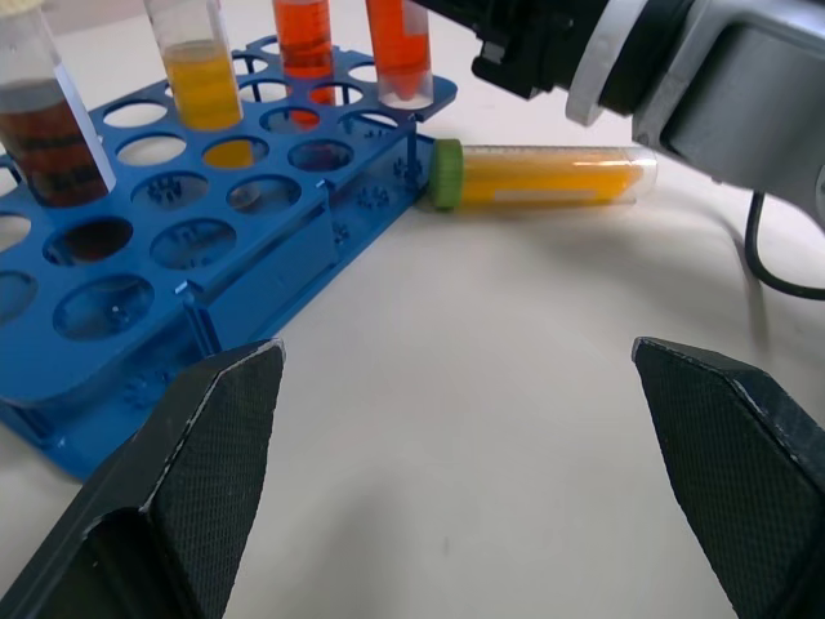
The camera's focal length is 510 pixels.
Please estimate the real-world length of the yellow tube near [542, 176], taking its longest visible dimension. (Unit: centimeters)
11.8 cm

How about the yellow tube near [542, 176], does it exceed 2 cm across? (yes/no)
yes

What distance separates the yellow tube near [542, 176] from the camera in centimeters?
25.4 cm

